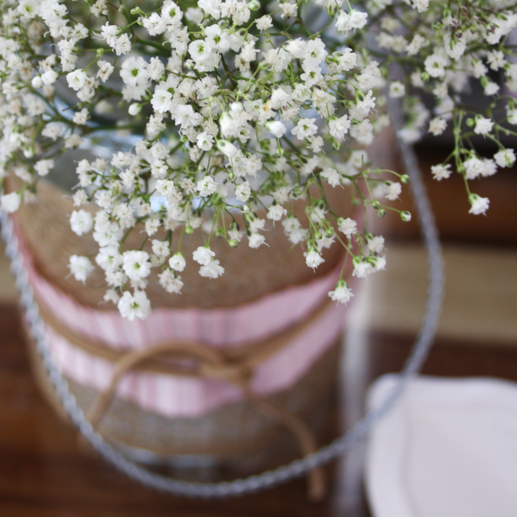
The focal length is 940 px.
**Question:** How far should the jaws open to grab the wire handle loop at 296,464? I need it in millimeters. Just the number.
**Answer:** 117

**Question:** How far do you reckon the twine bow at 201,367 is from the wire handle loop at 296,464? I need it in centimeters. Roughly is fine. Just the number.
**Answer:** 5

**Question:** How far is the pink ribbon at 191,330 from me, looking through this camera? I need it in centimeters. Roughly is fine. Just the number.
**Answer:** 26

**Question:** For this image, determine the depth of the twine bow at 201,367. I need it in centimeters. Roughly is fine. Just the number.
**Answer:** 26

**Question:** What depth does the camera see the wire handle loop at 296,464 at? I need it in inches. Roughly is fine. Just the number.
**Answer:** 11

